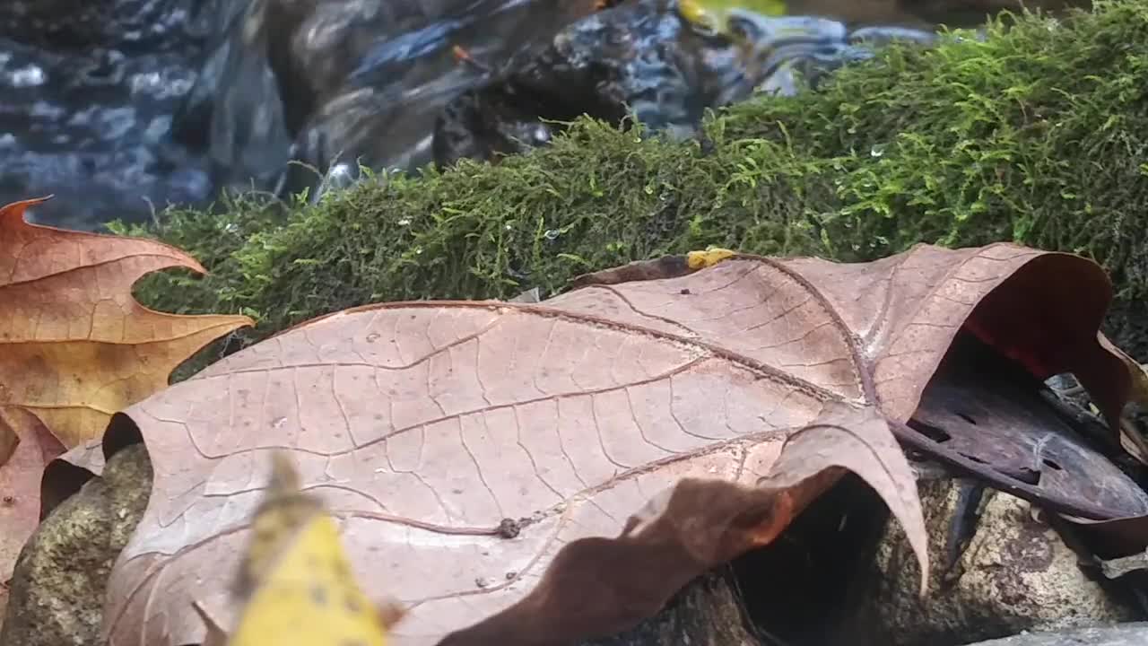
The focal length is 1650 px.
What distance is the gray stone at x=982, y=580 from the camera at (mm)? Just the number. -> 338
